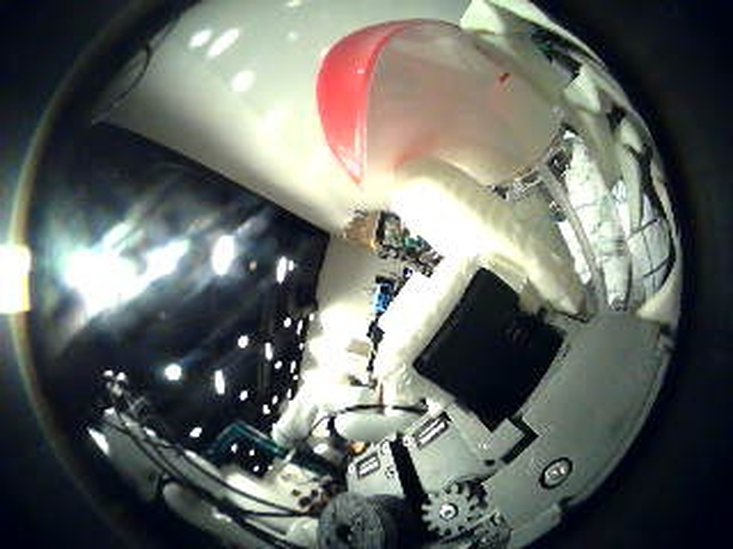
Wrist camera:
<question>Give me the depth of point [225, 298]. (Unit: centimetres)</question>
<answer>289.7 centimetres</answer>
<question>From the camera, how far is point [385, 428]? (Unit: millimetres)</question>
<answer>293 millimetres</answer>
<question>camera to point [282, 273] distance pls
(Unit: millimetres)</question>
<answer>4237 millimetres</answer>
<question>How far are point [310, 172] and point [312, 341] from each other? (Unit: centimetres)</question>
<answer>593.3 centimetres</answer>
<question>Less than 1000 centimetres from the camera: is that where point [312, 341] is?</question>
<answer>Yes</answer>
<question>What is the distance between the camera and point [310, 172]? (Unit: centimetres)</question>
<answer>169.9 centimetres</answer>
